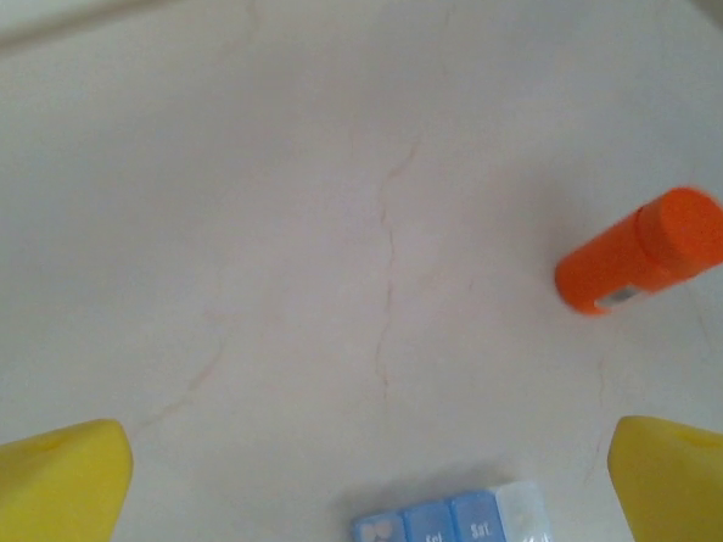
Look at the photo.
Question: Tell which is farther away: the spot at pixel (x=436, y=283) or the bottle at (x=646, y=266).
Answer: spot at pixel (x=436, y=283)

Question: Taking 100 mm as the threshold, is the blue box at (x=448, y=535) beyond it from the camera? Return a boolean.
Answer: true

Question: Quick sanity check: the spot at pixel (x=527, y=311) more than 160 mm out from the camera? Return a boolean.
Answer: true

